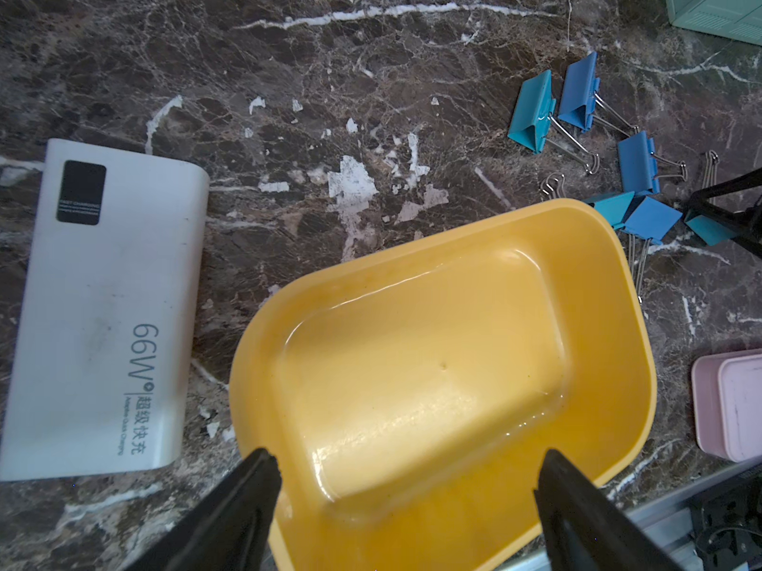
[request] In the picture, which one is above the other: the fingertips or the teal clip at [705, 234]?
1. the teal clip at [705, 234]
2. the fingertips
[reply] 1. the teal clip at [705, 234]
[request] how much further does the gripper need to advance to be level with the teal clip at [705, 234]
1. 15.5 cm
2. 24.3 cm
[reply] 2. 24.3 cm
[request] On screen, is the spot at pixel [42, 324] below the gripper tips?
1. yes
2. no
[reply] 2. no
